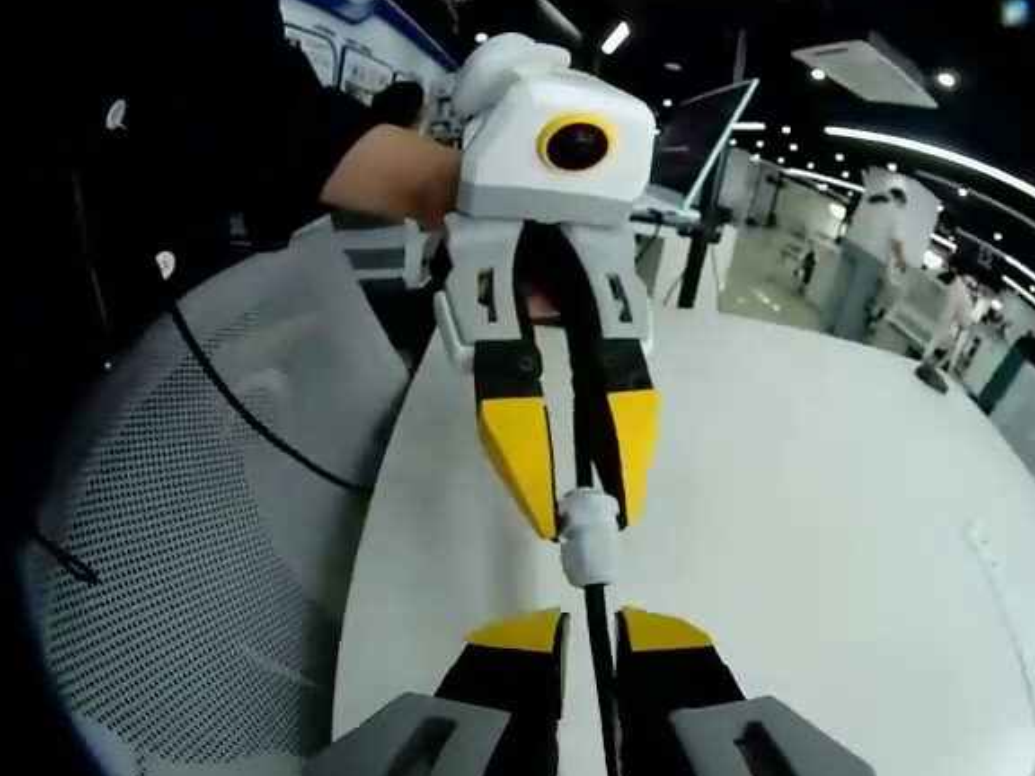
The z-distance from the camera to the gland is 11.9 centimeters.
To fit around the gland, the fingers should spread 1.9 centimeters.
